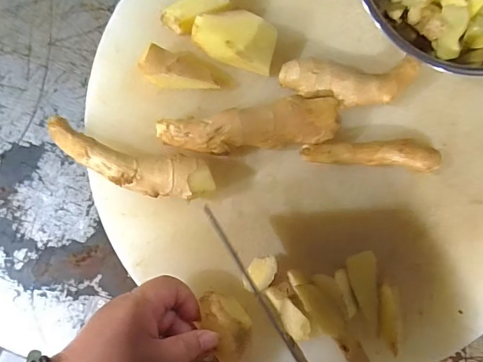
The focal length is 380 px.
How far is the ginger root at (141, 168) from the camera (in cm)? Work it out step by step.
Edge pixels: (49, 136), (215, 186)
Real size ~ 13.3 cm
Size in pixels = sqrt((215 - 49)**2 + (186 - 136)**2) = 173 px
Depth = focal length * real size / size in pixels = 380 * 13.3 / 173 = 29.2 cm
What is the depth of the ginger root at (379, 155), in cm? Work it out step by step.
Edge pixels: (303, 146), (441, 157)
Real size ~ 11.7 cm
Size in pixels = sqrt((441 - 303)**2 + (157 - 146)**2) = 138 px
Depth = focal length * real size / size in pixels = 380 * 11.7 / 138 = 32.2 cm
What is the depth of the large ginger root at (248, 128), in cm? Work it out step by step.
Edge pixels: (158, 138), (338, 114)
Real size ~ 14.6 cm
Size in pixels = sqrt((338 - 158)**2 + (138 - 114)**2) = 182 px
Depth = focal length * real size / size in pixels = 380 * 14.6 / 182 = 30.5 cm
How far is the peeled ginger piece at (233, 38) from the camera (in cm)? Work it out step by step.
Edge pixels: (193, 25), (274, 48)
Real size ~ 6.8 cm
Size in pixels = sqrt((274 - 193)**2 + (48 - 25)**2) = 84 px
Depth = focal length * real size / size in pixels = 380 * 6.8 / 84 = 30.8 cm
